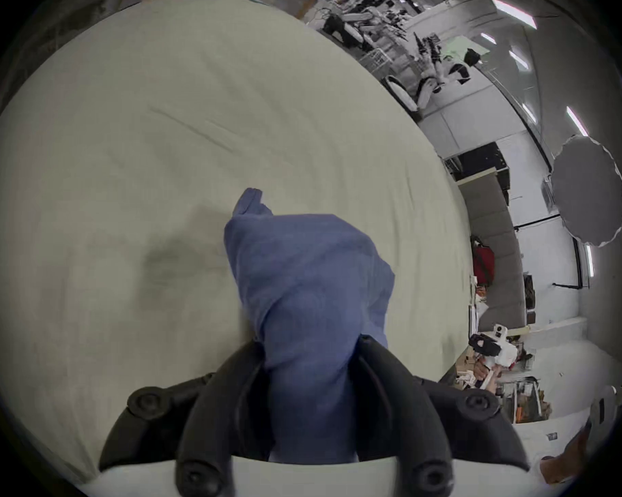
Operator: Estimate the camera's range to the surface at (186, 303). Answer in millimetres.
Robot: 120 millimetres
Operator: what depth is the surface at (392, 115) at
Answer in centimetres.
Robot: 53.3 centimetres
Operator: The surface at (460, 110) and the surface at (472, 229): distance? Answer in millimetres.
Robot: 2533 millimetres
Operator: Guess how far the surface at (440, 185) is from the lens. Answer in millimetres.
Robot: 701 millimetres
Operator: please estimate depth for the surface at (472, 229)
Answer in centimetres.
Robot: 106.2 centimetres
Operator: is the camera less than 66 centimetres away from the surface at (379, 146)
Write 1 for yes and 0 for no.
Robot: 1
